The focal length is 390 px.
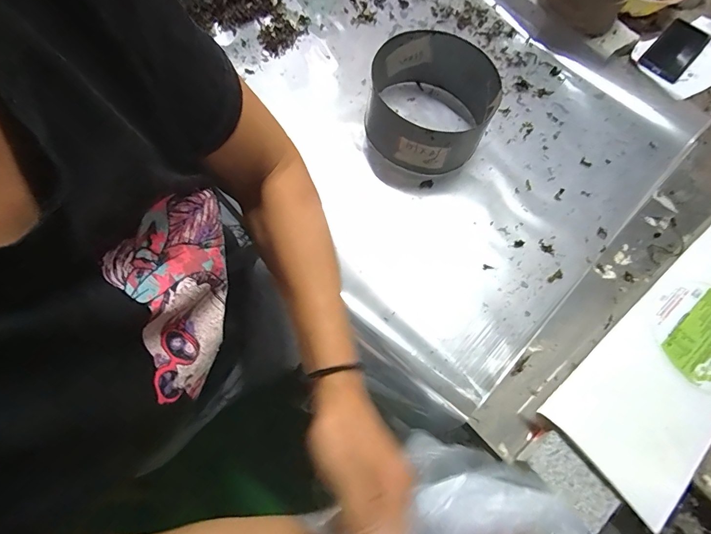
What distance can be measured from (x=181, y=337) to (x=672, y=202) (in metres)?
0.733

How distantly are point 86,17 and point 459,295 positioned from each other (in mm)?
475

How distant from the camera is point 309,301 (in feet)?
1.108

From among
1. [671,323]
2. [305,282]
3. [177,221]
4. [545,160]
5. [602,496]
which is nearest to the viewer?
[177,221]

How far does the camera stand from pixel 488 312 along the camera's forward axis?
0.530 metres

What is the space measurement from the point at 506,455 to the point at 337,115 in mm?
558

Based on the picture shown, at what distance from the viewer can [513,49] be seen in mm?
729

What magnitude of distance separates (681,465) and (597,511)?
119 millimetres

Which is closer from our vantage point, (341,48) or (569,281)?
(569,281)

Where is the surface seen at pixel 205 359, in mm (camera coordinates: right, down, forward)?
(-114, 71, 300)

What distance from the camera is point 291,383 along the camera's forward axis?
95.0 centimetres

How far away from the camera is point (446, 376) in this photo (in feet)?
1.646

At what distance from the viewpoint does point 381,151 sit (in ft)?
2.018

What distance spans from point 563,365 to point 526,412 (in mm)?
80

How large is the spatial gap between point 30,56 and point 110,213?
74 millimetres

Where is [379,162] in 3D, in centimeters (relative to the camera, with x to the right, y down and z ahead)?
(3.9, -16.6, 62.3)

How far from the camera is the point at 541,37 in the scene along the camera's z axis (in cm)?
73.3

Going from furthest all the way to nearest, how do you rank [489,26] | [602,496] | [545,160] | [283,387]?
[283,387]
[489,26]
[545,160]
[602,496]

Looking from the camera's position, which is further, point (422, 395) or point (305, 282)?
point (422, 395)

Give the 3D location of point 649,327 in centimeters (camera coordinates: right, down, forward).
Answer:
(38.5, 7.9, 50.8)

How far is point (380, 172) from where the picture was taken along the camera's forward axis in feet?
2.026

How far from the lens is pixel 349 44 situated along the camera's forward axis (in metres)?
0.705

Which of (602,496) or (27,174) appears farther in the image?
(602,496)
